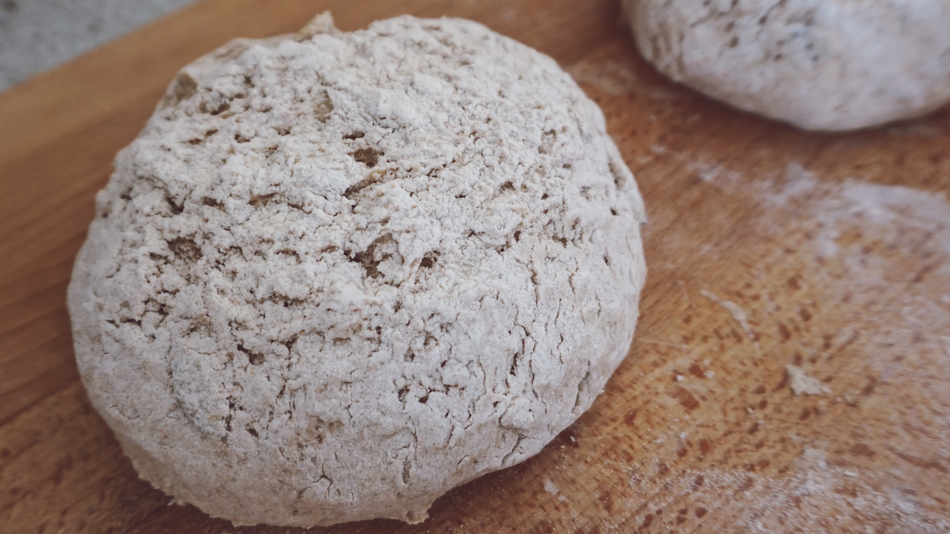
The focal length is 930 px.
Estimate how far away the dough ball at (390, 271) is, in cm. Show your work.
Endpoints: (70, 274), (645, 274)
True size ≈ 17.0 cm
Apparent size = 645 - 70 = 575 px
Distance from the camera = focal length × true size / apparent size = 930 × 17.0 / 575 = 27.5 cm
